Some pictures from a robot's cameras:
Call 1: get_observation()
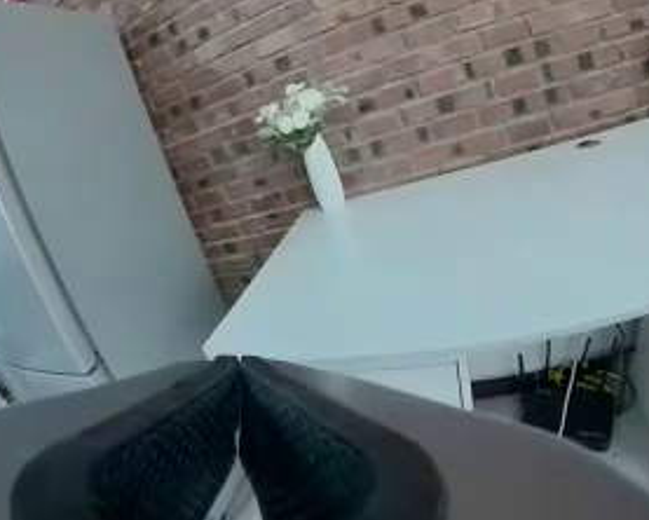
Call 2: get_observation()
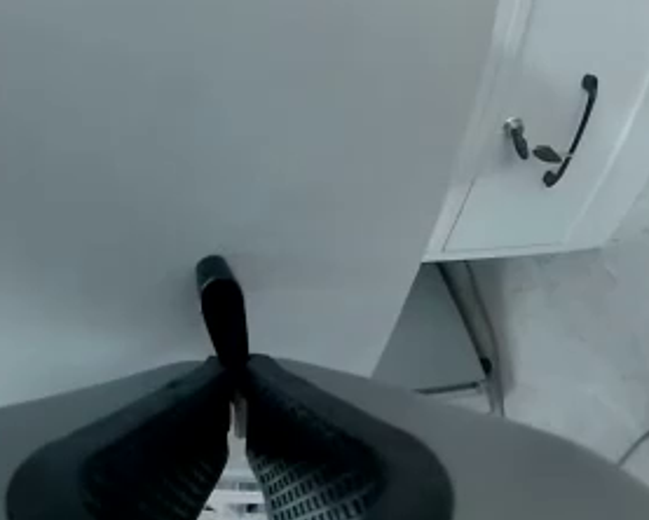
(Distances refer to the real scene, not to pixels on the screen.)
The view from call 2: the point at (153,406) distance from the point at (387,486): 5.1 centimetres
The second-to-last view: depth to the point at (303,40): 78.8 centimetres
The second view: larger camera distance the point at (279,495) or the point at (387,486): The point at (279,495)
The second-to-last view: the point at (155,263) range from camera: 85.3 centimetres
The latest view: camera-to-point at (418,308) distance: 82.2 centimetres
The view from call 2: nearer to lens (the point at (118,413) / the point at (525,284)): The point at (118,413)
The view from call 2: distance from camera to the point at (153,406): 7.4 centimetres
